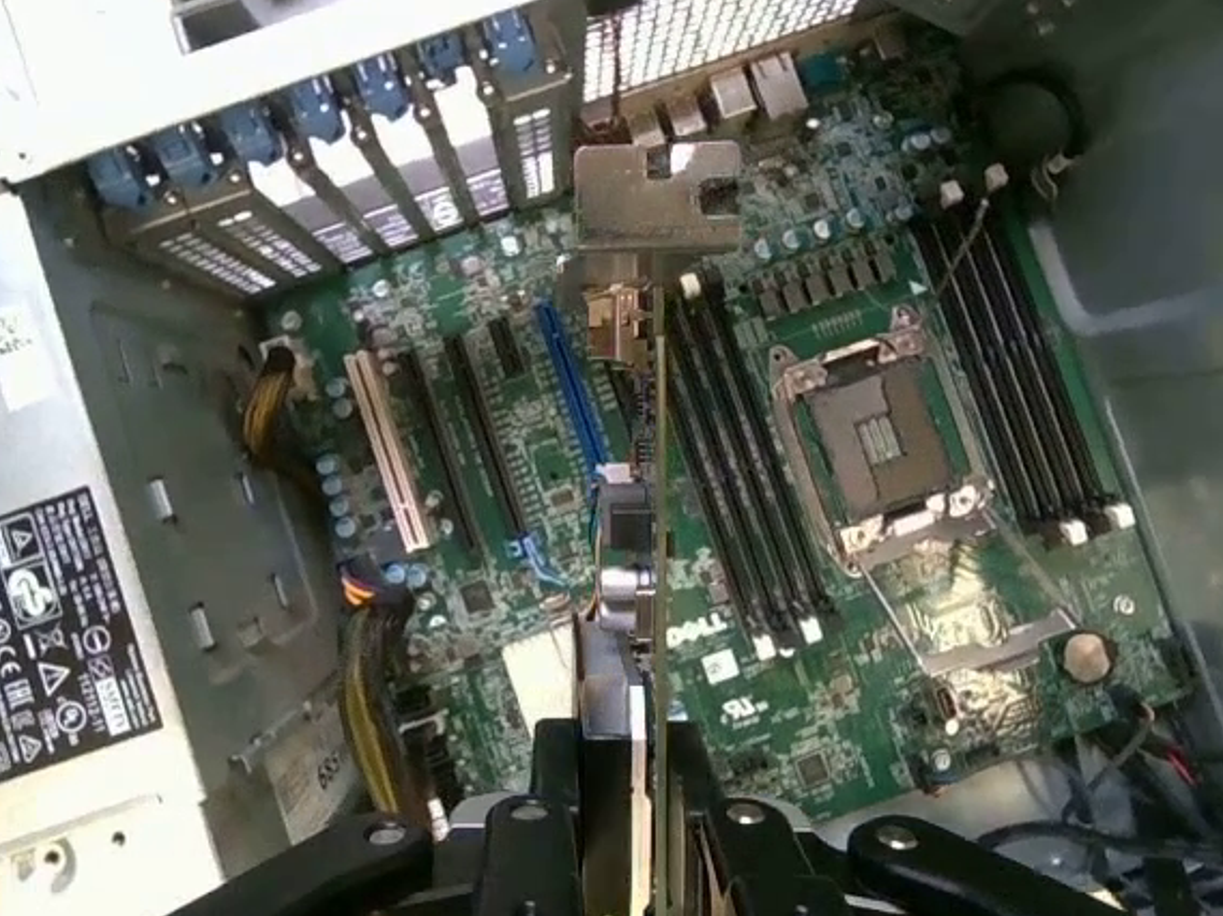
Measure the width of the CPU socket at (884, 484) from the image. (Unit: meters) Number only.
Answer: 0.076
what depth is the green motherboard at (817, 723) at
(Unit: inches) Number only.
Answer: 13.7
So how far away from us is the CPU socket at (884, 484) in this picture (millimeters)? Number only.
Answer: 354
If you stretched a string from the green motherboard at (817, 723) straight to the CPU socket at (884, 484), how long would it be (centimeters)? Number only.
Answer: 10.3
